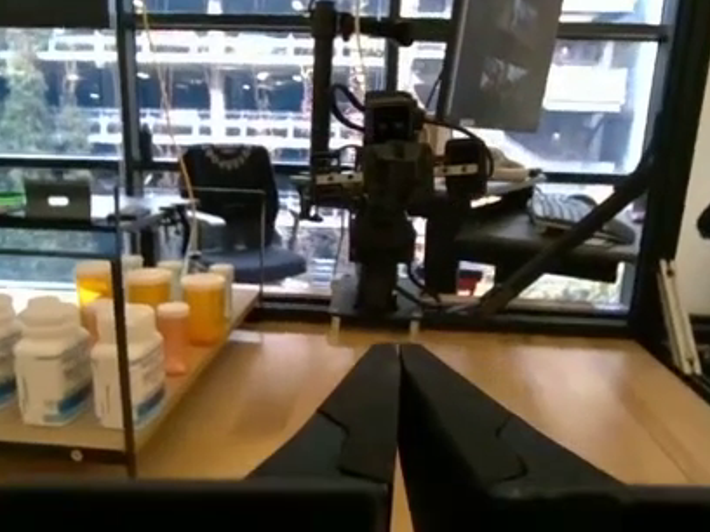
Operator: What's the depth to pixel (387, 359) (inches)?
Robot: Around 3.7 inches.
Operator: How far is pixel (282, 226) from me, looking through this camera (inches)?
Robot: Around 128.1 inches.
Operator: Pixel (84, 157) — depth (inches)?
Robot: Around 135.2 inches.
Operator: Which object lies further away from the lens, pixel (242, 277) or pixel (468, 242)?
Robot: Pixel (242, 277).
Operator: Give me the range from the camera to pixel (458, 26). (Unit: inches)
Robot: Around 40.6 inches.
Operator: Length of the straight line joining pixel (387, 359) and pixel (242, 277) (inches)?
Robot: Around 110.5 inches.
